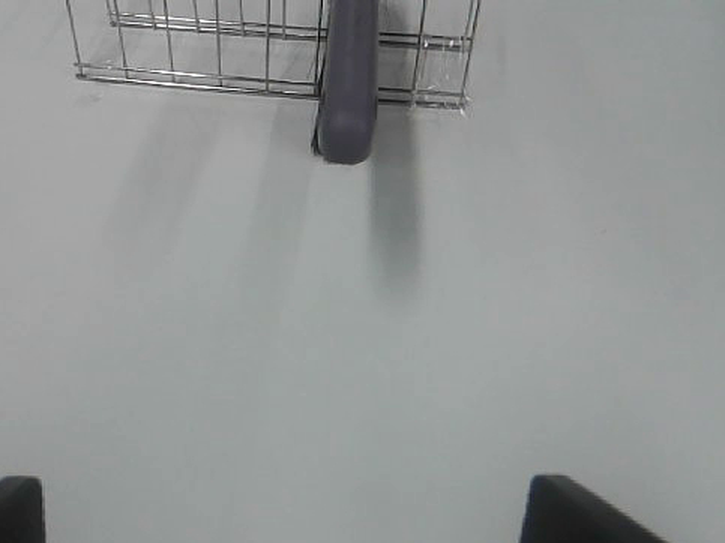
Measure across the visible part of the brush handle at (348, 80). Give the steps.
Real size ≈ 2.8 cm
Opposite edges: (321, 78), (376, 84)
Apparent size = √((376 − 321)² + (84 − 78)²) = 55 px
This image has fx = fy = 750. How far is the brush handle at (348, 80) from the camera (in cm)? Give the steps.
Depth = focal length × real size ÷ apparent size = 750 × 2.8 ÷ 55 = 38.2 cm
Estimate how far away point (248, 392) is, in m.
0.410
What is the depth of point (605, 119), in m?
0.557
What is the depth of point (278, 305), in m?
0.448
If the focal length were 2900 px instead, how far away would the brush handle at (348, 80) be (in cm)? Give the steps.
Depth = focal length × real size ÷ apparent size = 2900 × 2.8 ÷ 55 = 147.6 cm
